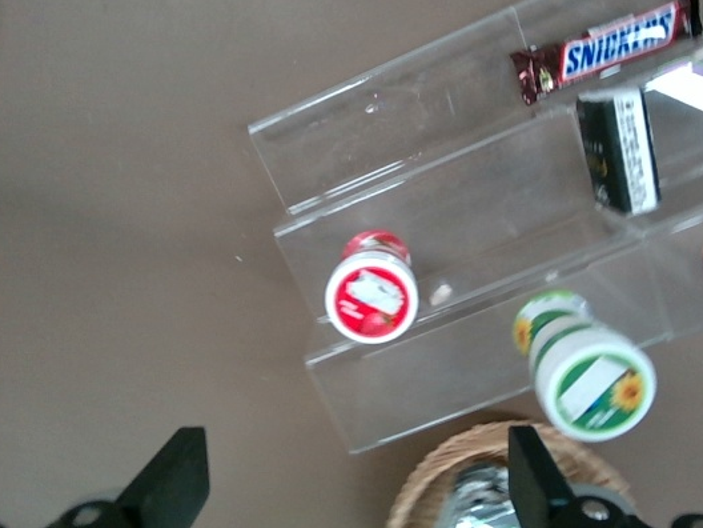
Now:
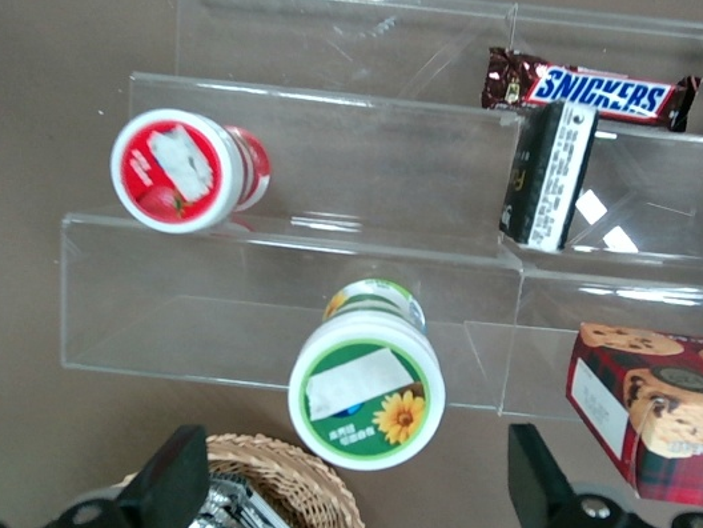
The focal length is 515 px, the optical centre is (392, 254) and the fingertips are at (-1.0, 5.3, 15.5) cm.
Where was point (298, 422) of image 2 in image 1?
[563, 426]
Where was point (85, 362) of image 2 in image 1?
[365, 444]
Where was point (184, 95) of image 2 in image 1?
[318, 228]
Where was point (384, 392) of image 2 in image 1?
[611, 383]
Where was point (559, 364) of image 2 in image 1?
[697, 281]
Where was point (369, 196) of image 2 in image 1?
[485, 227]
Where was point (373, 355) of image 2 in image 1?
[594, 365]
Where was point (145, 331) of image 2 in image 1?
[395, 406]
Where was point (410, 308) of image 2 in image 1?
[577, 305]
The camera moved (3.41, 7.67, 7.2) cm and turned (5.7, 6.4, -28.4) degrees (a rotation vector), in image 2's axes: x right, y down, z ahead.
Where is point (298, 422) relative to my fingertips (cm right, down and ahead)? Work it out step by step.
In image 1: (563, 426)
Lens distortion: small
Without the rotation = (563, 426) rotated by (-5.7, -6.4, 28.4) degrees = (393, 528)
Parallax in y = 528 - 422 = 106 px
Pixels from centre = 528 - 254 = 274 px
Depth = (focal length * move down - pixels from centre * move ahead) / parallax = (515 * 7.67 - 274 * 7.2) / 106 = (3950.05 - 1972.8) / 106 = 1977.25 / 106 = 18.7 cm
Right of the camera = (x - centre x) * depth / focal length = (298 - 392) * 18.7 / 515 = -3.4 cm
Down from the camera = (y - centre y) * depth / focal length = (422 - 254) * 18.7 / 515 = 6.1 cm
From the fingertips = (right, down, depth) - fingertips = (-3.4, 6.1, 18.7) - (-1.0, 5.3, 15.5) = (-2.4, 0.8, 3.2) cm
If I closed now, would that point be between the fingertips? no
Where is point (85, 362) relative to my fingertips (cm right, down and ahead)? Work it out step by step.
In image 1: (365, 444)
Lens distortion: small
Without the rotation = (365, 444) rotated by (-5.7, -6.4, 28.4) degrees = (200, 454)
Parallax in x = 200 - 85 = 115 px
Pixels from centre = 200 - 392 = -192 px
Depth = (focal length * move right - pixels from centre * move ahead) / parallax = (515 * 3.41 - (-192) * 7.2) / 115 = (1756.15 - (-1382.4)) / 115 = 3138.55 / 115 = 27.3 cm
Right of the camera = (x - centre x) * depth / focal length = (85 - 392) * 27.3 / 515 = -16.3 cm
Down from the camera = (y - centre y) * depth / focal length = (362 - 254) * 27.3 / 515 = 5.7 cm
From the fingertips = (right, down, depth) - fingertips = (-16.3, 5.7, 27.3) - (-1.0, 5.3, 15.5) = (-15.3, 0.4, 11.8) cm
If I closed now, would that point be between the fingertips? no
